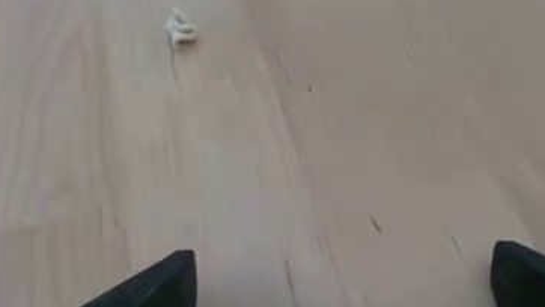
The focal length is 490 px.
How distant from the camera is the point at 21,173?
12.9 centimetres

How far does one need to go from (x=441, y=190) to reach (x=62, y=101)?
107 mm

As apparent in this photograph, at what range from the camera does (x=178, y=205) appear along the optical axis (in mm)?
118

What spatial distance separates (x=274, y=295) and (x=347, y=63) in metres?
0.07

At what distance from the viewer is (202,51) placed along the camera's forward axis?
151mm

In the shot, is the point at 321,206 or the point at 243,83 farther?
the point at 243,83

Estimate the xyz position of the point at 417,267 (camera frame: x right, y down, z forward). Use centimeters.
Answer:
(3.2, 2.5, 10.3)

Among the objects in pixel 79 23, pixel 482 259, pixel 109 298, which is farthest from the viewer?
pixel 79 23

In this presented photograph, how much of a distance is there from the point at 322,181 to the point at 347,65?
0.04m

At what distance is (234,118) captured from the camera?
5.25 inches

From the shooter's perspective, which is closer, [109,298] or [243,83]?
[109,298]

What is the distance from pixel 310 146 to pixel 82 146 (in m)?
0.06

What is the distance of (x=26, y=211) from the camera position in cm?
12.2

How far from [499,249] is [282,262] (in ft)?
0.15

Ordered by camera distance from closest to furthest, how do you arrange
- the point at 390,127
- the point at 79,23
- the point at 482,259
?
the point at 482,259
the point at 390,127
the point at 79,23

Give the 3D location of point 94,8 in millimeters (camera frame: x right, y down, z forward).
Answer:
(-58, -47, 168)

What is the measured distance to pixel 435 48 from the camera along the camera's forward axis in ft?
0.47

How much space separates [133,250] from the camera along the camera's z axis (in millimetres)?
112

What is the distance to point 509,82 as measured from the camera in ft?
0.43

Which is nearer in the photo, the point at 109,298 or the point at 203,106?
the point at 109,298

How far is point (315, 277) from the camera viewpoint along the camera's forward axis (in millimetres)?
104

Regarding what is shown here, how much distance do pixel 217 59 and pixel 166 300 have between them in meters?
0.08

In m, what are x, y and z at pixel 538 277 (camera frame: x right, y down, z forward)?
(0.049, 0.023, 0.086)
